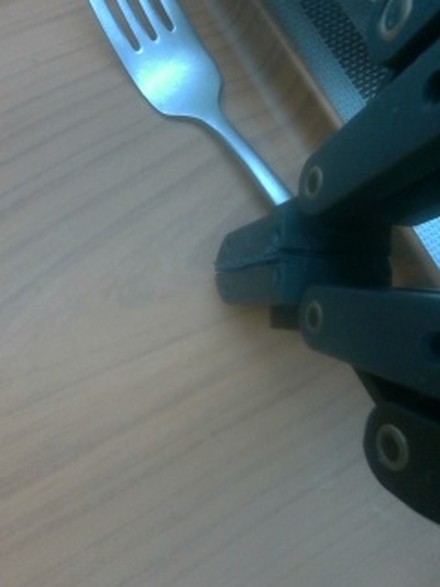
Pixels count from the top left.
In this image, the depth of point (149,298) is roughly 11.2 cm.
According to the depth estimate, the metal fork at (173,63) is 12.4 cm from the camera.
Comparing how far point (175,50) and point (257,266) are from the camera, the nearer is point (257,266).
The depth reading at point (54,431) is 10.5 cm.
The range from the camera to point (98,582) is 9.9 cm.
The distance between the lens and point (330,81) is 11.9 cm.
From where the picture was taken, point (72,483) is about 10.3 cm away.
